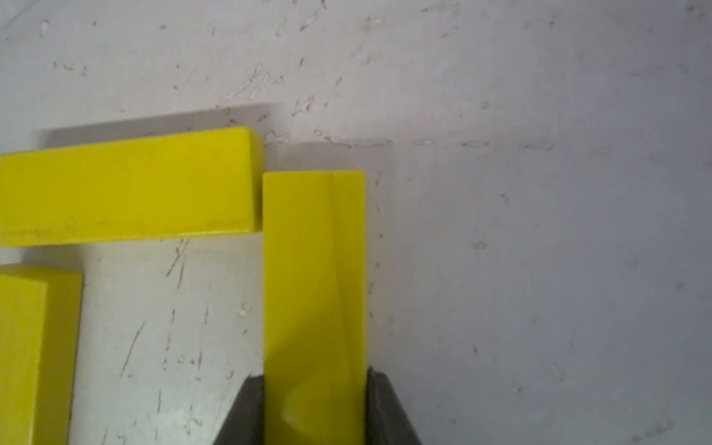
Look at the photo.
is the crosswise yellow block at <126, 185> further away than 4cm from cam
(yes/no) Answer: Yes
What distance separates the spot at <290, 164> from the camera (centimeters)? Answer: Around 10.3cm
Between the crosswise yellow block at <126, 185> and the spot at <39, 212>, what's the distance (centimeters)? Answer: Around 3.2cm
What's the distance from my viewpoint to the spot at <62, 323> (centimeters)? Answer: Around 9.9cm
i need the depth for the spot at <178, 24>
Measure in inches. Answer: Around 4.1in
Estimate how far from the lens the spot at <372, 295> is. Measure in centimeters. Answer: Around 10.4cm
